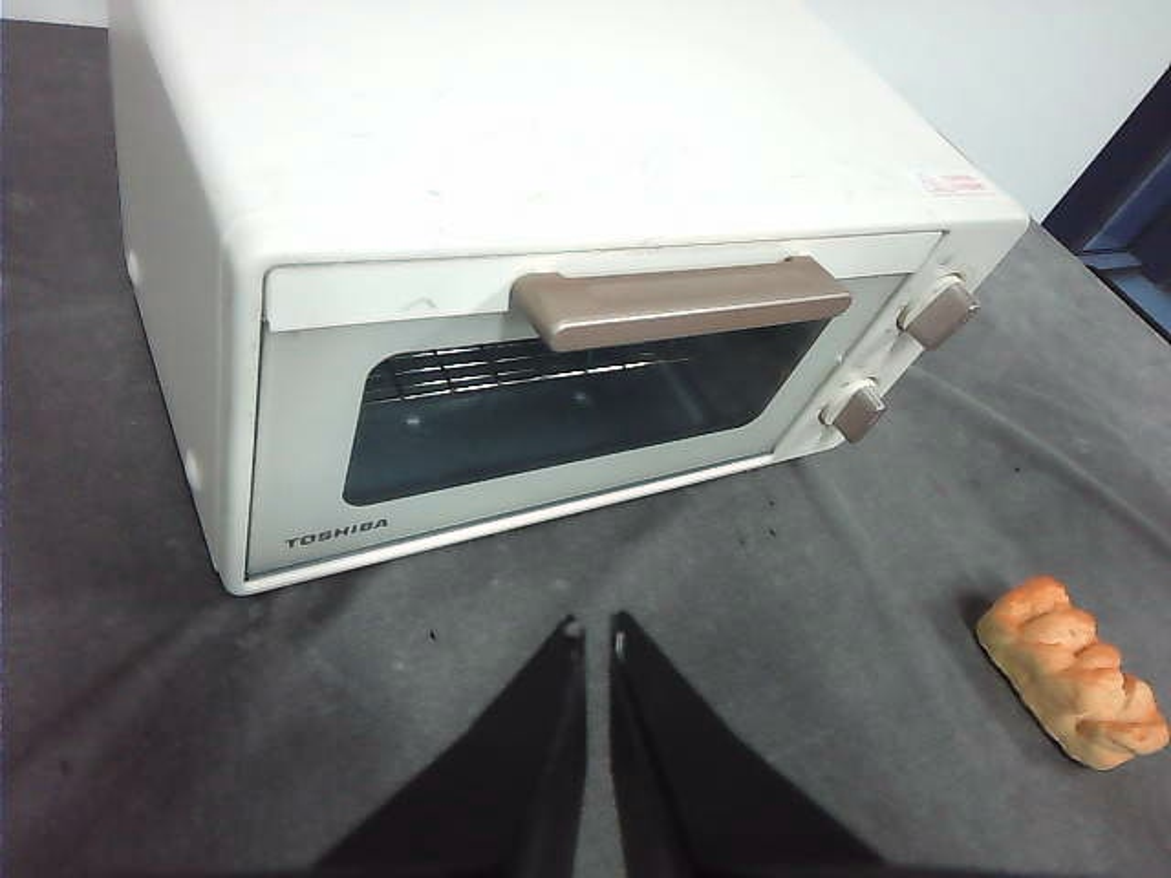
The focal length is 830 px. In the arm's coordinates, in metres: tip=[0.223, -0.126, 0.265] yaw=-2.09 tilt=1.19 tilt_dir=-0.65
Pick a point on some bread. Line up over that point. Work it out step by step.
Bread: pixel (1071, 672)
Going straight down, the gripper lands: below the image
Error right in the image ≈ 0.322 m
Error up in the image ≈ 0.164 m
Image right, in the arm's axes = (cos(yaw), sin(yaw)) = (cos(-2.09), sin(-2.09)) = (-0.496, -0.868)
Image up, in the arm's axes = (-sin(yaw), cos(yaw)) = (0.868, -0.496)
Move = error right · image right + error up · image up = 0.322 · (-0.496, -0.868) + 0.164 · (0.868, -0.496) = (-0.017, -0.361) m
Target = tip + move = (0.223, -0.126) + (-0.017, -0.361) = (0.206, -0.487) m
Distance to move = √((-0.017)² + (-0.361)²) = 0.361 m
Lined up to begin with (within 0.02 m)? 0.361 ≥ 0.02, so no
